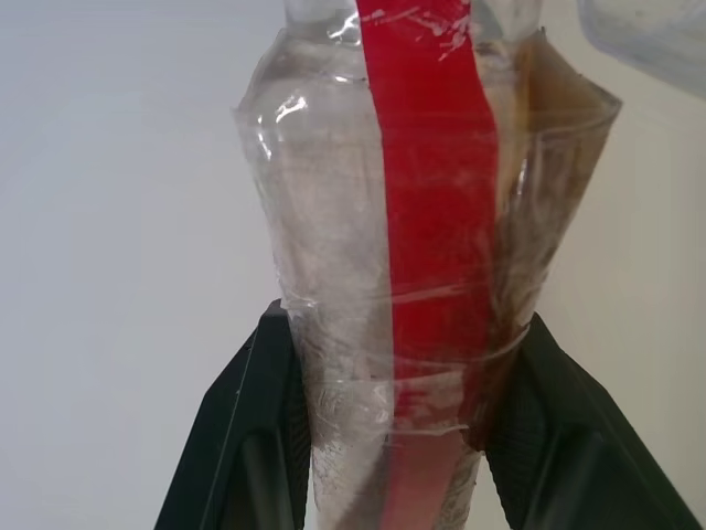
Compute the depth of the spot at (x=230, y=436) in camera coordinates. -> About 6.1 cm from the camera.
How far apart, point to point, are the spot at (x=236, y=445) and the spot at (x=230, y=436)? -> Roughly 0.2 cm.
How far off is the spot at (x=331, y=301) from whoever took this picture? -> It's 6.4 cm away.
